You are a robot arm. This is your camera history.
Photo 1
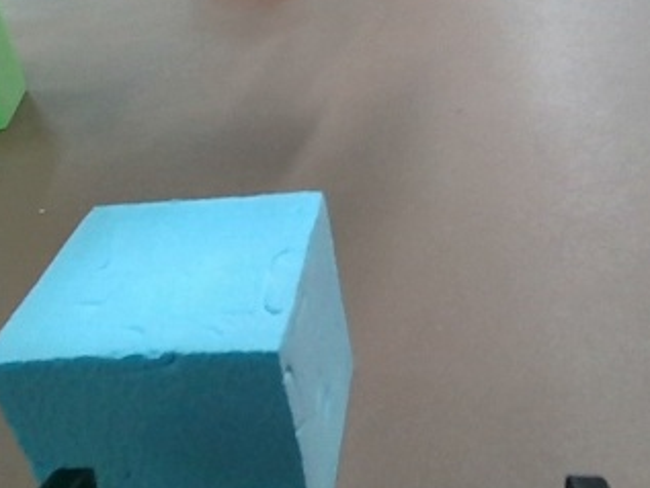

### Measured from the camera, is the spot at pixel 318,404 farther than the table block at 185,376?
Yes

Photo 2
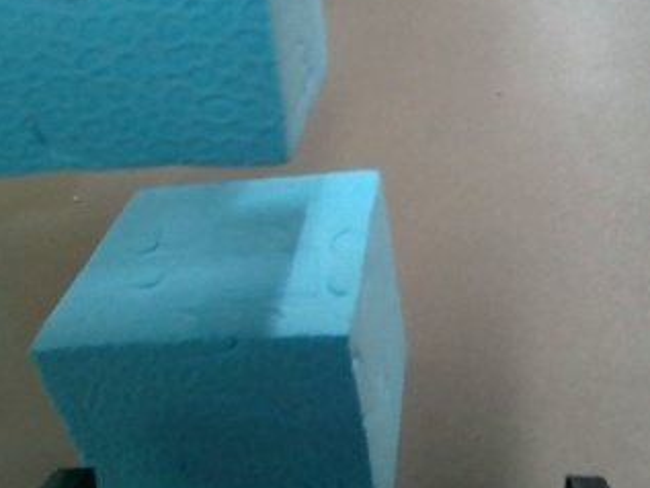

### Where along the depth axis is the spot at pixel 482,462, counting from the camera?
0.185 m

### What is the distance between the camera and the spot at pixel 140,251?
0.172 m

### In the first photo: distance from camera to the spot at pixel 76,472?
0.150 m

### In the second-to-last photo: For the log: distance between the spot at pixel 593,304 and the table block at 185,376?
0.137 m

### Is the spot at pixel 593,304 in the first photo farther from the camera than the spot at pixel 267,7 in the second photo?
Yes

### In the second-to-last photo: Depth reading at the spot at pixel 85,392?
0.160 m

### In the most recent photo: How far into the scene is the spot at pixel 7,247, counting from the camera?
0.315 m

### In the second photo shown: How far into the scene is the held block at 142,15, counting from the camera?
0.114 m

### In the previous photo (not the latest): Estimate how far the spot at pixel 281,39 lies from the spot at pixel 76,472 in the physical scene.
0.391 m

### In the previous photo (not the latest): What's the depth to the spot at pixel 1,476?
0.219 m

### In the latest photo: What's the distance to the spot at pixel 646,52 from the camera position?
0.373 m

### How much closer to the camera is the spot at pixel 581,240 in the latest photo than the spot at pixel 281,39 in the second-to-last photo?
0.250 m

